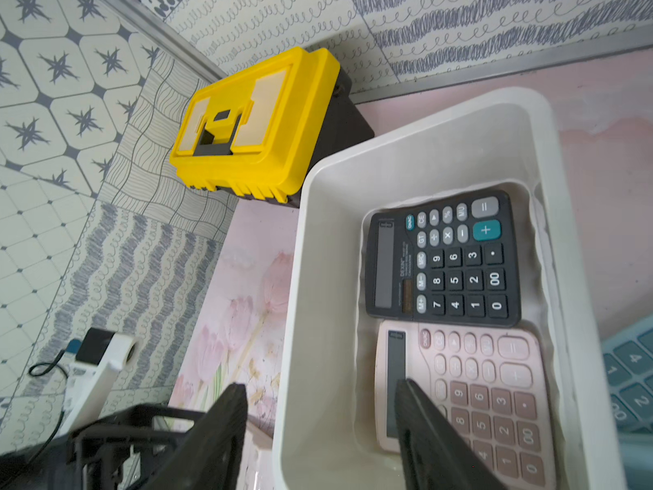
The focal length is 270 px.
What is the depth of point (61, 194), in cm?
48.9
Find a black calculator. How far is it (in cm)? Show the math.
Position in the image: (440, 249)
Opposite edges: (365, 265), (517, 257)
Size in the image = sqrt((517 - 365)**2 + (265 - 257)**2) = 152 px
Real size ~ 14.8 cm
Distance from the camera = focal length * real size / size in the image = 270 * 14.8 / 152 = 26.3 cm
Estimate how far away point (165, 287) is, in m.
0.640
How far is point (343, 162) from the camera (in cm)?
28.0
